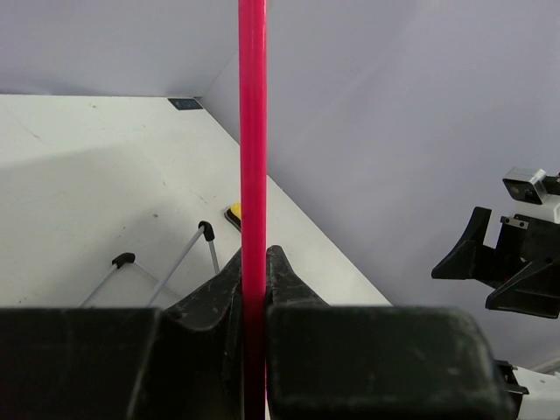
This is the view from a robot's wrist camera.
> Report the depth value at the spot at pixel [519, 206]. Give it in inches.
17.2in
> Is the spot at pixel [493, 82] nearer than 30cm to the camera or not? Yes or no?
no
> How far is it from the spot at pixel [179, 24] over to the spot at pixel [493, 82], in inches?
23.6in
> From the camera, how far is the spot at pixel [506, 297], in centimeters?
36.9cm
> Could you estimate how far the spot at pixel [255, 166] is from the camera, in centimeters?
7.6cm
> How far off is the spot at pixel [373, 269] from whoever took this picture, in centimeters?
85.1cm
